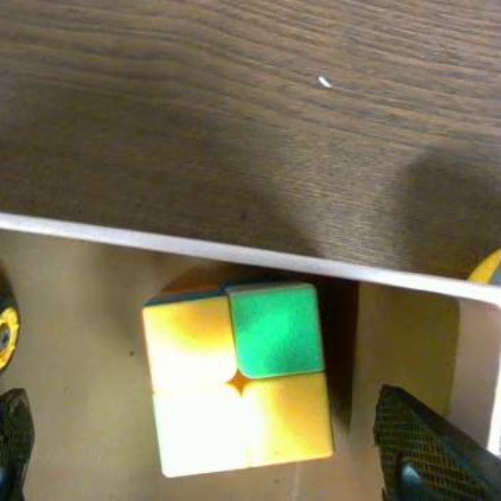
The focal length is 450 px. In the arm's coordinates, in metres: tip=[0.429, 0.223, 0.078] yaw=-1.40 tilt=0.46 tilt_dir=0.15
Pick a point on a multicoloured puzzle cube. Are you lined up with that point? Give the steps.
Multicoloured puzzle cube: at (234, 347)
Where the gripper would land: (191, 374)
Error right in the image ≈ 0.013 m
Error up in the image ≈ 0.008 m
Image right, in the arm's axes = (cos(yaw), sin(yaw)) = (cos(-1.40), sin(-1.40)) = (0.170, -0.985)
Image up, in the arm's axes = (-sin(yaw), cos(yaw)) = (0.985, 0.170)
Move = error right * image right + error up * image up = 0.013 * (0.170, -0.985) + 0.008 * (0.985, 0.170) = (0.010, -0.011) m
Goal = tip + move = (0.429, 0.223) + (0.010, -0.011) = (0.439, 0.212) m
Length of the move = sqrt(0.010^2 + (-0.011)^2) = 0.015 m
Lined up (within 0.02 m)? 0.015 < 0.02, so yes
